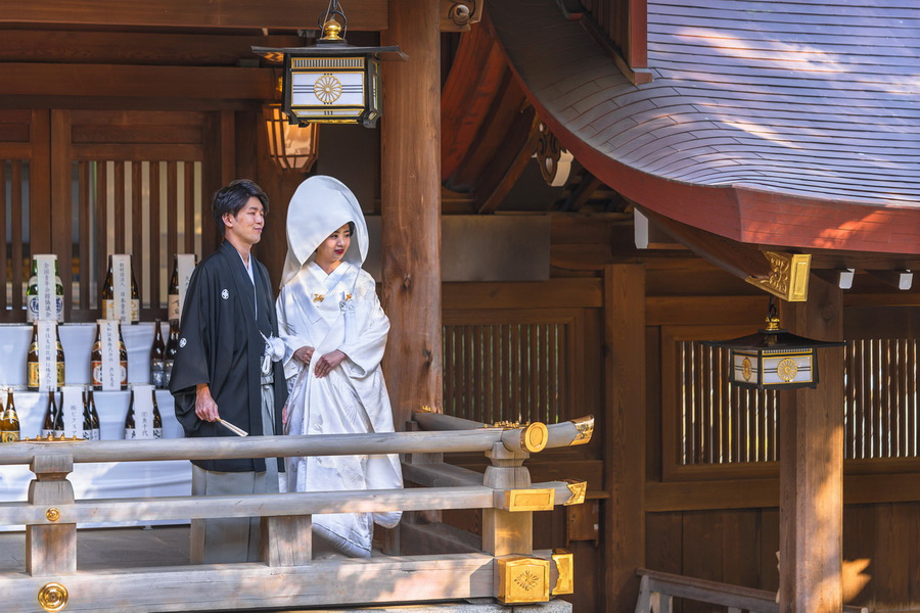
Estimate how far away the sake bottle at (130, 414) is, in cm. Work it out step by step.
Opposite edges: (130, 390), (130, 439)
Real size: about 28.2 cm
Size in the image = 439 - 390 = 49 px
Focal length: about 2490 px
Depth = focal length * real size / size in the image = 2490 * 28.2 / 49 = 1433.0 cm
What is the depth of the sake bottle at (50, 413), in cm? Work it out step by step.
Opposite edges: (53, 390), (47, 437)
Real size: about 26.9 cm
Size in the image = sqrt((53 - 47)^2 + (437 - 390)^2) = 47 px
Depth = focal length * real size / size in the image = 2490 * 26.9 / 47 = 1425.1 cm
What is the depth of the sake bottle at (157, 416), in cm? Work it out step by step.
Opposite edges: (154, 390), (156, 439)
Real size: about 28.0 cm
Size in the image = sqrt((156 - 154)^2 + (439 - 390)^2) = 49 px
Depth = focal length * real size / size in the image = 2490 * 28.0 / 49 = 1422.9 cm
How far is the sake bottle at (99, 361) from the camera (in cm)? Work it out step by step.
Opposite edges: (100, 320), (100, 390)
Real size: about 40.0 cm
Size in the image = 390 - 320 = 70 px
Depth = focal length * real size / size in the image = 2490 * 40.0 / 70 = 1422.9 cm
